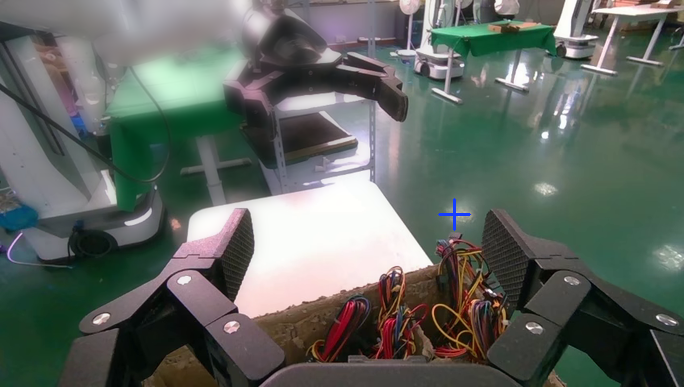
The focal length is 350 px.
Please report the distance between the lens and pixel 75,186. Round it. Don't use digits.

One hundred sixty-four centimetres

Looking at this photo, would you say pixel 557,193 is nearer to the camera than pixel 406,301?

No

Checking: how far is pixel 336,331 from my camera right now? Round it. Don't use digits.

Thirty-nine centimetres

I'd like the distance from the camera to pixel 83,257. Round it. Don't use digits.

One hundred eighty-three centimetres

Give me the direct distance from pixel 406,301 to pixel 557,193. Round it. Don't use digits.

Two hundred three centimetres

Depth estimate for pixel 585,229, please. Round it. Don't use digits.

One hundred eighty-one centimetres

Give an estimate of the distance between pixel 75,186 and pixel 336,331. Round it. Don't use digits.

One hundred seventy-eight centimetres

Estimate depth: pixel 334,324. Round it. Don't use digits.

Forty-one centimetres

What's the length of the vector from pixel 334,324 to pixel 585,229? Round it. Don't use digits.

One hundred eighty-nine centimetres

